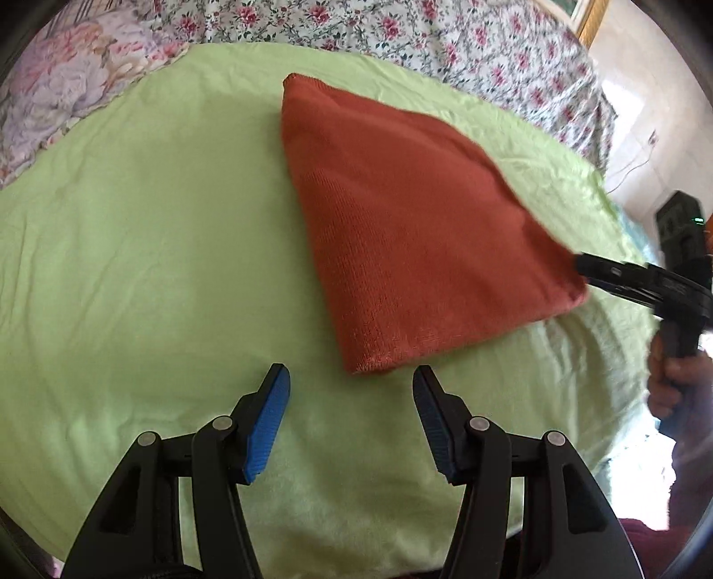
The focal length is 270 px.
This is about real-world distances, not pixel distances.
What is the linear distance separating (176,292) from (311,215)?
0.096 meters

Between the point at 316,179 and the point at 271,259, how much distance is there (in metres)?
0.063

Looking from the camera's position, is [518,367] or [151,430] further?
[518,367]

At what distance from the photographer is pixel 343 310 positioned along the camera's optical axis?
5.59 inches

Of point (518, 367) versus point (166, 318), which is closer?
point (166, 318)

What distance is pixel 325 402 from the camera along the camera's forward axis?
12.4cm

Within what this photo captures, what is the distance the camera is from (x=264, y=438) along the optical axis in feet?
0.261

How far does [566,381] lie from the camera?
17.8cm

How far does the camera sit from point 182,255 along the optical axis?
148 mm

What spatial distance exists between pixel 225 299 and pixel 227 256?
0.102ft

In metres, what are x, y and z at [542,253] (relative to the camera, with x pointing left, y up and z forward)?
(-0.184, 0.046, 0.216)

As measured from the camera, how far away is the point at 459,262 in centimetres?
17.5

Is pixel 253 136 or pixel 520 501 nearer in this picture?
pixel 520 501

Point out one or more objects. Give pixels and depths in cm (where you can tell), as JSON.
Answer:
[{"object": "floral bedspread", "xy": [401, 26]}, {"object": "light green sheet", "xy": [133, 249], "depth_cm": 14.0}, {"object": "folded rust-red knit cloth", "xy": [401, 231]}]

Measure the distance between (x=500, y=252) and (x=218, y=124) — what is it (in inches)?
12.58

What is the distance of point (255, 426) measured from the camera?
75 mm

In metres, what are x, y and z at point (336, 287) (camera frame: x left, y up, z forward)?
(0.008, 0.007, 0.147)

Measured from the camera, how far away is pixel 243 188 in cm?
19.1
